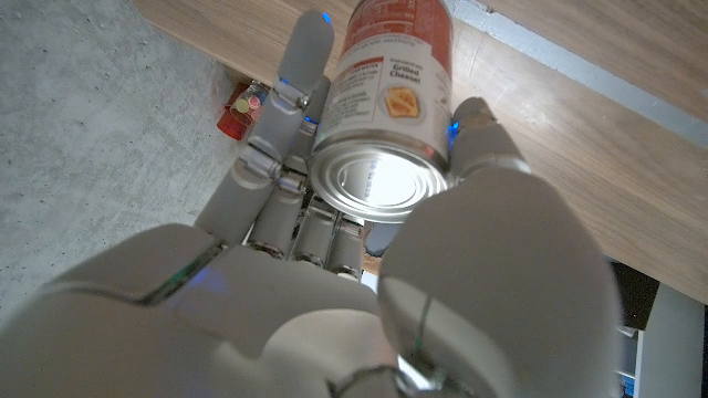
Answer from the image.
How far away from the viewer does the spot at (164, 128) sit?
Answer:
55.6 cm
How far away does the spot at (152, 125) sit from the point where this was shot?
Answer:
52.0 cm
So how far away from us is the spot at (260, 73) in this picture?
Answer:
40.6 cm
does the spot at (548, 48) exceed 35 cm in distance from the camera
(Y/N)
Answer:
N
